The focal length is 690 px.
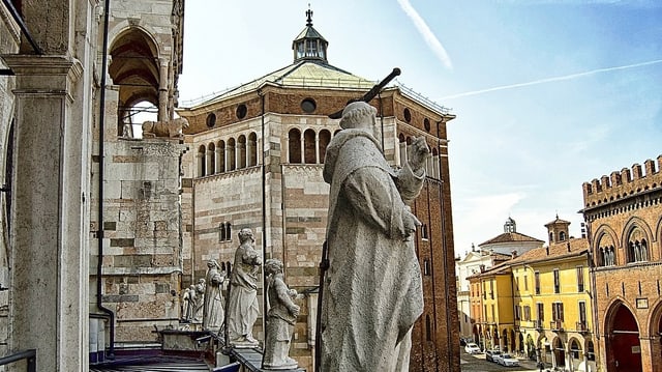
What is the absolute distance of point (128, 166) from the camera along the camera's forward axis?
46.2 feet

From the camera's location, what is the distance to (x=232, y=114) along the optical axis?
105 feet

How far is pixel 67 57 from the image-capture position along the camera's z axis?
198 inches

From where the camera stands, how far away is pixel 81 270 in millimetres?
5281

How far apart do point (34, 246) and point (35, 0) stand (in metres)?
1.78

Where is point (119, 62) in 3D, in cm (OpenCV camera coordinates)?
(-576, -335, 1892)

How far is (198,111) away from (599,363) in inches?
1078

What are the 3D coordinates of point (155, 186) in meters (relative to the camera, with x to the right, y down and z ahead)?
(-3.56, 0.00, 14.09)

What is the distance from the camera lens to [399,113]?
32094 millimetres

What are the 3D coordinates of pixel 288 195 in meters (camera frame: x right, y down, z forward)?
(-1.82, 0.40, 29.48)

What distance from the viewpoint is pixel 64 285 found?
16.4 feet

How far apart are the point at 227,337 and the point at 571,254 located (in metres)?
41.2

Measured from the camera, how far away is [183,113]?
109ft

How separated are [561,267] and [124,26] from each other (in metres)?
41.7

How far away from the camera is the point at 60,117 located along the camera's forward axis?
5090mm

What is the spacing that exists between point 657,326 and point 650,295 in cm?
157

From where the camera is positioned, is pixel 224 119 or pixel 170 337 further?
pixel 224 119

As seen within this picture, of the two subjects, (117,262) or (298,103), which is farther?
(298,103)

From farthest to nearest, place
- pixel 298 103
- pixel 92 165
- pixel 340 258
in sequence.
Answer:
pixel 298 103, pixel 92 165, pixel 340 258

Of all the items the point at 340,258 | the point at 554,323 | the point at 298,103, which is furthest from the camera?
the point at 554,323

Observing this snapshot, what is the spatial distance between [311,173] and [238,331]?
20.2 m

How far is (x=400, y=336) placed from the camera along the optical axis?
3578mm
